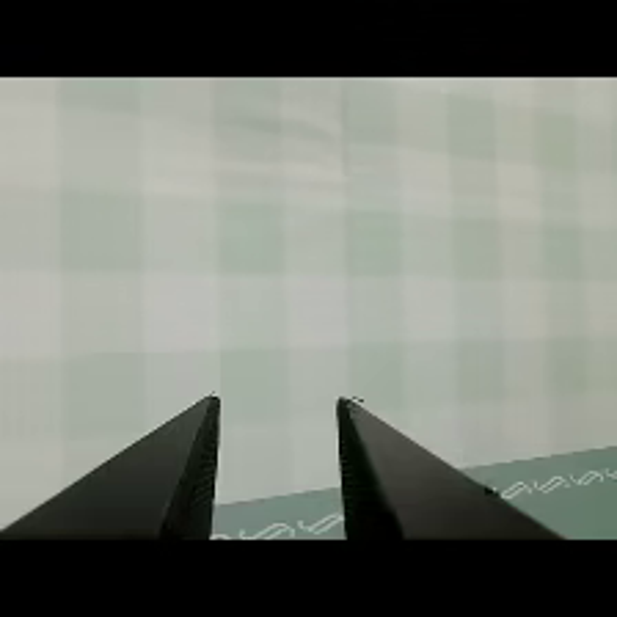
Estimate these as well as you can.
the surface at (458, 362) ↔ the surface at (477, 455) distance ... 60 millimeters
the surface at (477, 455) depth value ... 410 millimeters
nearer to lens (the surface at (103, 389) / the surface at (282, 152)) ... the surface at (103, 389)
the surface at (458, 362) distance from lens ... 406 millimeters
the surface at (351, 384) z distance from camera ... 372 millimeters
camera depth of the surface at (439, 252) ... 404 millimeters
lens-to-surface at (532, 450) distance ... 430 millimeters
